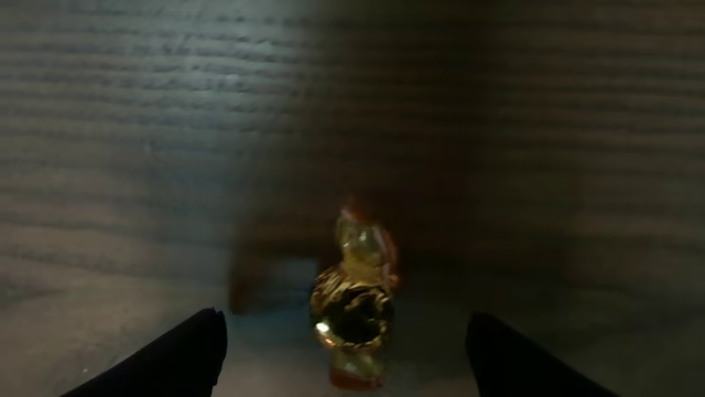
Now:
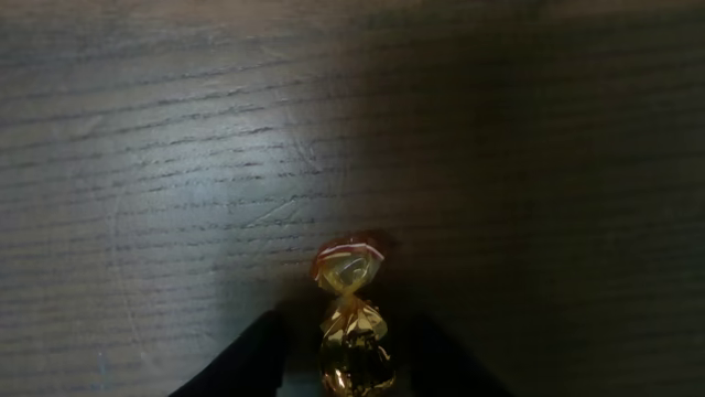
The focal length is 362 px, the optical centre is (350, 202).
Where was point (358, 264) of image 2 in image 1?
moved
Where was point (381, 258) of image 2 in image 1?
moved
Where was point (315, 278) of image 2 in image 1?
moved
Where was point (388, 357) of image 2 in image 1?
on the gripper
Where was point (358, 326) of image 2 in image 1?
moved
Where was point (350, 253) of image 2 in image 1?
moved
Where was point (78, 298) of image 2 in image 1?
out of view
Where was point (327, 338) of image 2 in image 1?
on the gripper
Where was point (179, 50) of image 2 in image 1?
out of view
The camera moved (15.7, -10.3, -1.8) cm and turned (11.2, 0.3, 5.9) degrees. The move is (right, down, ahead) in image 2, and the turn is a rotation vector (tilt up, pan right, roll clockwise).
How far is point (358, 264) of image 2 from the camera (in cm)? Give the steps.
Same point in image 1: it moved, so can't triangulate
Estimated depth ≈ 8.7 cm
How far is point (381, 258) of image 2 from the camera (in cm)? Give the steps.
Same point in image 1: it moved, so can't triangulate
Estimated depth ≈ 9.3 cm
